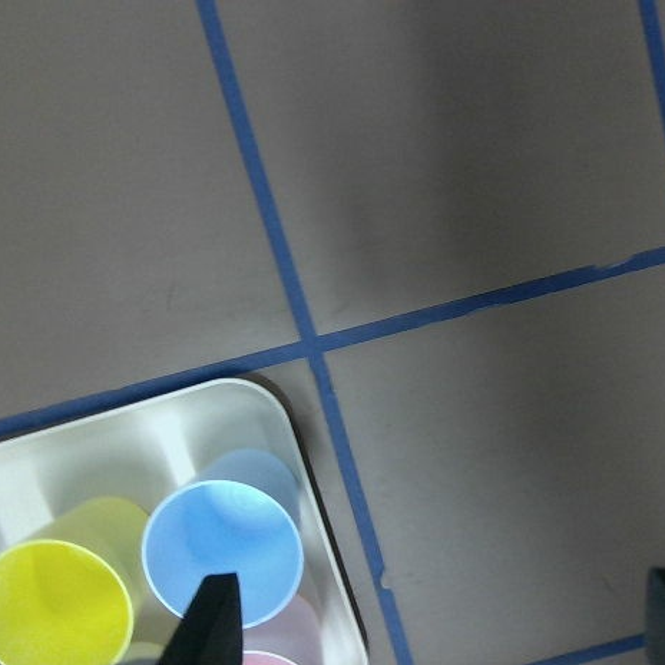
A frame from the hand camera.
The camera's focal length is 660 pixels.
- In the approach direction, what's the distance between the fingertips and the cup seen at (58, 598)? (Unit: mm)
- Roughly 184 mm ahead of the tips.
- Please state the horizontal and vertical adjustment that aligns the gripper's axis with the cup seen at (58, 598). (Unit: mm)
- Shift 189 mm left and 97 mm down.
